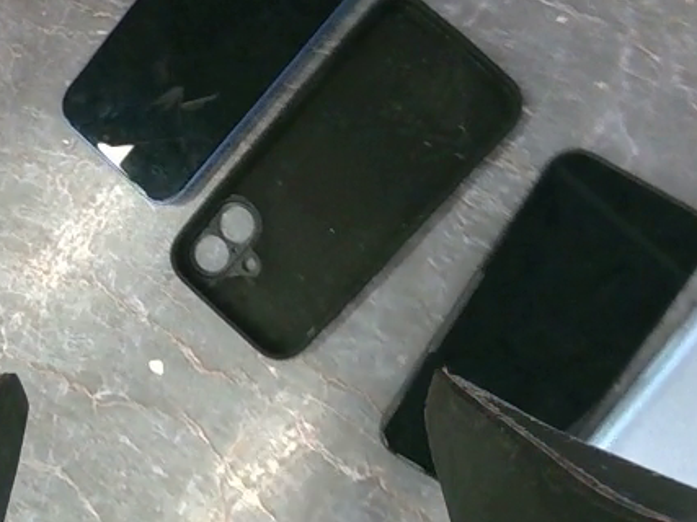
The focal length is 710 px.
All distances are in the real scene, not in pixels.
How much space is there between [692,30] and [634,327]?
0.383ft

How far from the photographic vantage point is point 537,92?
30.4 centimetres

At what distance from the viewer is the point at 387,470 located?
318mm

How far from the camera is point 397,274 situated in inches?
12.30

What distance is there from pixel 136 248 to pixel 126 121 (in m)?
0.057

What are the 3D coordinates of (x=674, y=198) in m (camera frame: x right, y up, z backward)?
(0.125, 0.024, -0.301)

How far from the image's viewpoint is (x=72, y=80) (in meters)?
0.312

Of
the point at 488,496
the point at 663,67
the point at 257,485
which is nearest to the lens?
the point at 488,496

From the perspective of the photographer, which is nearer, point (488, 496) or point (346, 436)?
point (488, 496)

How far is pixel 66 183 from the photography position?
0.316 m

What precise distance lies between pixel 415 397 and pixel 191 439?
0.106 m

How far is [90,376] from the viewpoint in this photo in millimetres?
322

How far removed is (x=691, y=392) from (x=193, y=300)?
211 mm

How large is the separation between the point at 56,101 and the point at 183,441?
0.170 m

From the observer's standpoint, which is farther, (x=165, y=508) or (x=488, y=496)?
(x=165, y=508)

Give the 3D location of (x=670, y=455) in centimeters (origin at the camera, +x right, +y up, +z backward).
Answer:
(13.0, -8.1, -30.7)

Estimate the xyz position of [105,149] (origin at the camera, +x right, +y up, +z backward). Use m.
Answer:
(-0.111, 0.051, -0.311)

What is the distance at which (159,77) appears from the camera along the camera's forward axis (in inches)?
12.06

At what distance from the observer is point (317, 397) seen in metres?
0.317

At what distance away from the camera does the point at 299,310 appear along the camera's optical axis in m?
0.311

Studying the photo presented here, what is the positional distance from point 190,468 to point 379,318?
115 mm

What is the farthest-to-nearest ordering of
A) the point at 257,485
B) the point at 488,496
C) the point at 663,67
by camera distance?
the point at 257,485 > the point at 663,67 > the point at 488,496

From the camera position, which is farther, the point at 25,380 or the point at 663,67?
the point at 25,380
